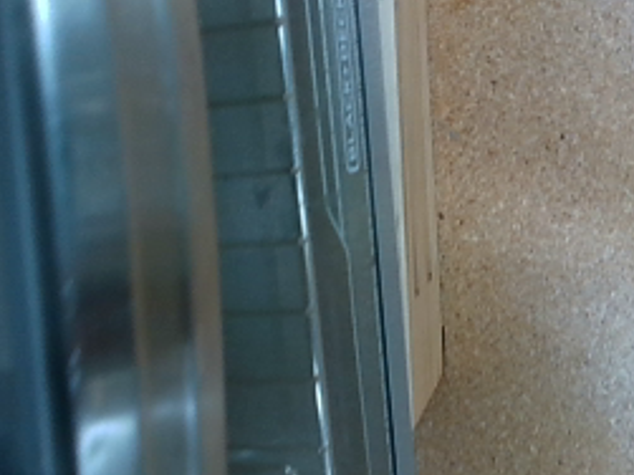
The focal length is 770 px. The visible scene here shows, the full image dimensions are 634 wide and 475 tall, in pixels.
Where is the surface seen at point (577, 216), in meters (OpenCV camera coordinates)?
(0.103, -0.008, 0.302)

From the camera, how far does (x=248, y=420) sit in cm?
21.0

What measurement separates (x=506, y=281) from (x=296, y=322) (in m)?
0.142

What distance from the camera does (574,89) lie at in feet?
0.970

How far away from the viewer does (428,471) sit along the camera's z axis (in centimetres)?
33.7

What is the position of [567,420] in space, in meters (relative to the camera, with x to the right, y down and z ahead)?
(0.102, 0.075, 0.315)

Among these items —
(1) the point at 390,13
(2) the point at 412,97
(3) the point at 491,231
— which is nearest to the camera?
(1) the point at 390,13

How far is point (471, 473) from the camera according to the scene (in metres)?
0.331

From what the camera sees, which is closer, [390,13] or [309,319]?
[309,319]

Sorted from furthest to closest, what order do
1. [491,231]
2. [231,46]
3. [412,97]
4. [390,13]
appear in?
[491,231] → [412,97] → [390,13] → [231,46]

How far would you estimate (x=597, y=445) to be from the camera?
31.2 cm

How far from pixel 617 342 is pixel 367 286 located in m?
0.129

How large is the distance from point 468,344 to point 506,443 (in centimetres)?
4.4

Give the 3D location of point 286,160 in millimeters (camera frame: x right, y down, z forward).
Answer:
(-8, -19, 193)

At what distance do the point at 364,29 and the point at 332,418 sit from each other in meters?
0.112

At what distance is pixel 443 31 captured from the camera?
30.9 cm

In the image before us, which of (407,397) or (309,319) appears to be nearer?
(309,319)

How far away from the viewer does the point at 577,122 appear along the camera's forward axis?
0.976 ft

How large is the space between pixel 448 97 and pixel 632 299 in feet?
0.354

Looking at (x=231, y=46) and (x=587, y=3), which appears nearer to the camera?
(x=231, y=46)

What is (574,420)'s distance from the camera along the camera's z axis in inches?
12.35

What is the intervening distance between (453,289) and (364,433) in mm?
106

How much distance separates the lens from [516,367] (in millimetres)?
318
